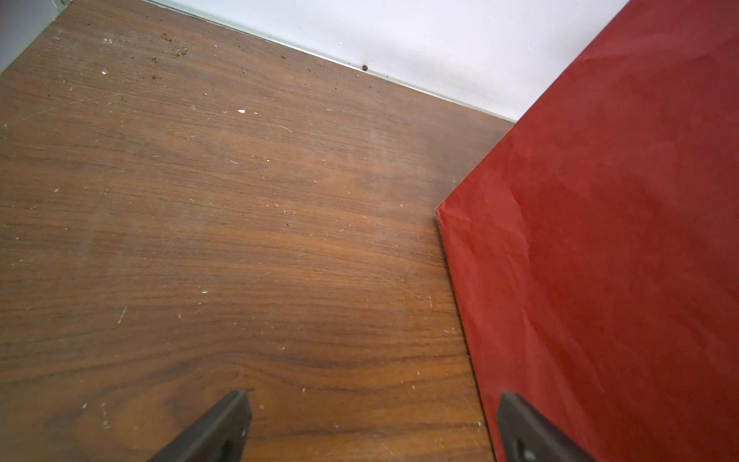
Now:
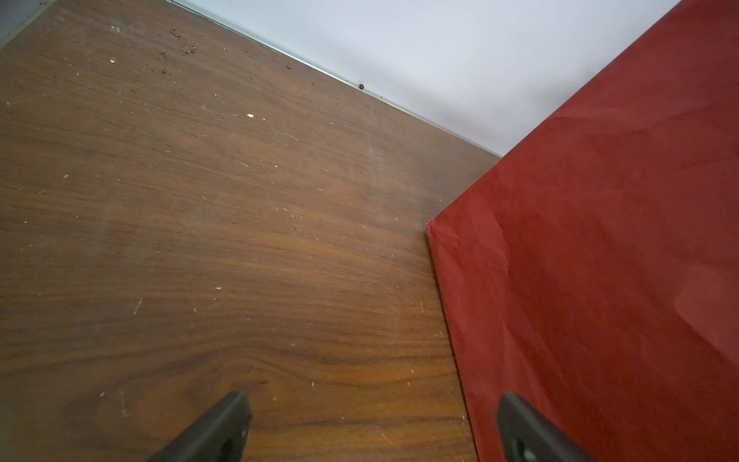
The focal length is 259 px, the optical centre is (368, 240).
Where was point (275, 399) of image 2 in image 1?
[262, 407]
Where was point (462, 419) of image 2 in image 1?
[478, 426]
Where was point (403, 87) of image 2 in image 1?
[409, 61]
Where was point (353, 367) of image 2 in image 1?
[349, 371]
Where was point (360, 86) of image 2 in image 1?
[364, 67]
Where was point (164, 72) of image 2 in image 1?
[154, 77]
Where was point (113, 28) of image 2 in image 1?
[106, 40]
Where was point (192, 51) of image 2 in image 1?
[183, 53]
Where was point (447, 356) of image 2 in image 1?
[460, 354]
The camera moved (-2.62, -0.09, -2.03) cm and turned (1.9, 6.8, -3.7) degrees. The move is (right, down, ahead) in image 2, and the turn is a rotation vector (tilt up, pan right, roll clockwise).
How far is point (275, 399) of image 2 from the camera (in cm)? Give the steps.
In image 1: (262, 407)
Lens distortion: small, but non-square pixels can throw off triangulation
Depth ≈ 15.3 cm
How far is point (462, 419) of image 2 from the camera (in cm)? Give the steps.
In image 1: (478, 426)
Lens distortion: small, but non-square pixels can throw off triangulation
Depth ≈ 19.9 cm
